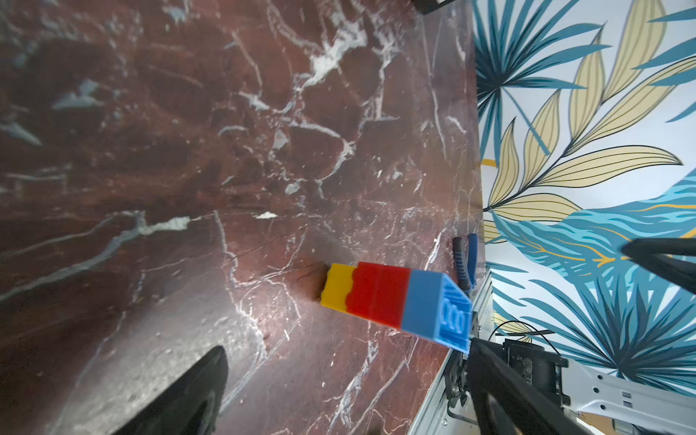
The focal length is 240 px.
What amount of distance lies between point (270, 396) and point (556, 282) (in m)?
0.76

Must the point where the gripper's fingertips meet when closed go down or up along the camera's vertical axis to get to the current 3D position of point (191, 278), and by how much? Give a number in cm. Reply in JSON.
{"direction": "up", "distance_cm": 2.1}

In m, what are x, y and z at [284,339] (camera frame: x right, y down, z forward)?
(-0.044, 0.080, 0.170)

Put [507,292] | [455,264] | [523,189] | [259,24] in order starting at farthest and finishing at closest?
[507,292] > [523,189] > [455,264] > [259,24]

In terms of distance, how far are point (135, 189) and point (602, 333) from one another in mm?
912

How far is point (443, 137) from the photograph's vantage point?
42.5cm

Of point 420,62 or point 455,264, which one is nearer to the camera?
point 420,62

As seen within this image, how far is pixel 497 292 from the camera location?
73.1cm

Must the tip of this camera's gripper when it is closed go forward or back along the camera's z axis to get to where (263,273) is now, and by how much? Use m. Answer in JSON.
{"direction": "forward", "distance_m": 0.063}

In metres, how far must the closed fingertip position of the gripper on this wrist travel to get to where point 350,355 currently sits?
0.15

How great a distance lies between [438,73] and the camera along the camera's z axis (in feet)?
1.34

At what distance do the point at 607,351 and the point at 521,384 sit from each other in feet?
2.72

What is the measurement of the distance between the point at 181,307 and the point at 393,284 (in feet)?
0.37

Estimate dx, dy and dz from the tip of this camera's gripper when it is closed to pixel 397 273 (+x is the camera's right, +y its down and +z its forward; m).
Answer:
(0.029, -0.019, 0.049)

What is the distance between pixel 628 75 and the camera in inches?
19.15

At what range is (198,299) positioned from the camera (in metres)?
0.13

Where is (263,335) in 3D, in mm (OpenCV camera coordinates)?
(-55, 71, 158)

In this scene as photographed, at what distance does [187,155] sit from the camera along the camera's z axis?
0.13 metres

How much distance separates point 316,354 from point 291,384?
2.6 cm

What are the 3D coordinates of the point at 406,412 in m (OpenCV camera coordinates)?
(0.074, 0.232, 0.310)

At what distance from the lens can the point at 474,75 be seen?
23.65 inches

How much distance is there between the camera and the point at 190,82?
0.416ft

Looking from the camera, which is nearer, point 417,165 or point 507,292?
point 417,165

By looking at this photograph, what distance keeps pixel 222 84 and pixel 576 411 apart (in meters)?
0.56

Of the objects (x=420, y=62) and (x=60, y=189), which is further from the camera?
(x=420, y=62)

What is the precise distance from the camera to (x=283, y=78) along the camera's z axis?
17.1 centimetres

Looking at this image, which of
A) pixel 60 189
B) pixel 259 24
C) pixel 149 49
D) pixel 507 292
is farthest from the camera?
pixel 507 292
